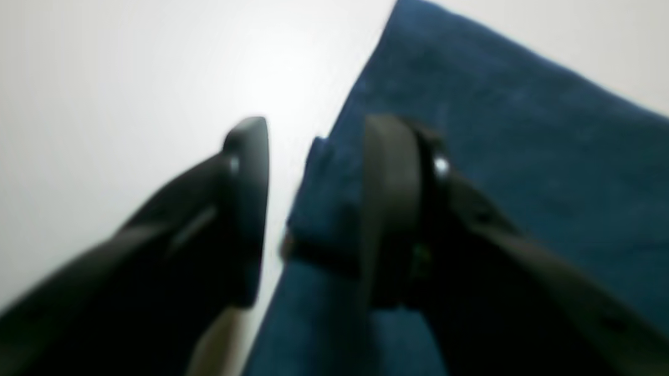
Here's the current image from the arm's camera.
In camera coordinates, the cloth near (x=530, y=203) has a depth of 0.170 m.
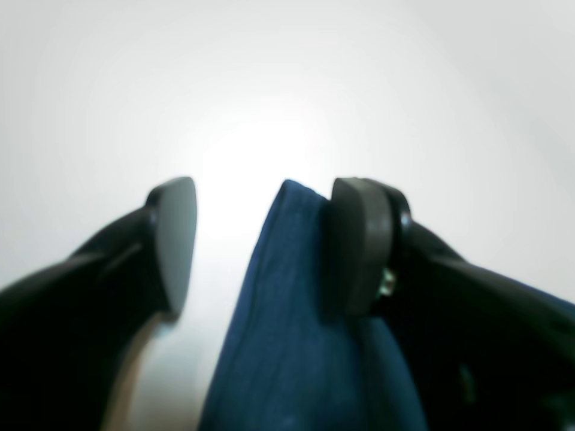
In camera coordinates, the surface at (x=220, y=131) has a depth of 0.137 m.
